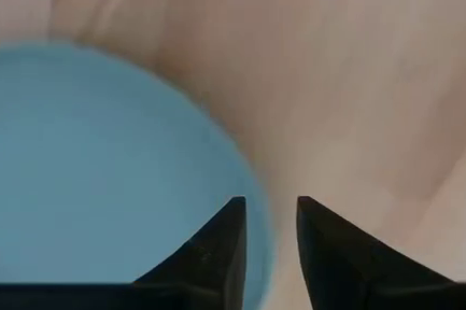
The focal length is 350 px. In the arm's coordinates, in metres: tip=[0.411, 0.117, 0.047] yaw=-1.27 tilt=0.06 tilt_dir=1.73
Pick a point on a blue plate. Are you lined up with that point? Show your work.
Blue plate: pixel (70, 169)
Going straight down, the gripper lands at: (273, 152)
Offset right in the image ≈ -0.100 m
Offset up in the image ≈ -0.014 m
Image right, in the arm's axes = (cos(yaw), sin(yaw)) = (cos(-1.27), sin(-1.27)) = (0.296, -0.955)
Image up, in the arm's axes = (-sin(yaw), cos(yaw)) = (0.955, 0.296)
Move = offset right × image right + offset up × image up = -0.100 × (0.296, -0.955) + (-0.014) × (0.955, 0.296) = (-0.043, 0.091) m
Goal = tip + move = (0.411, 0.117) + (-0.043, 0.091) = (0.368, 0.208) m
Distance to move = √((-0.043)² + 0.091²) = 0.101 m
Lined up (within 0.02 m)? 0.101 ≥ 0.02, so no
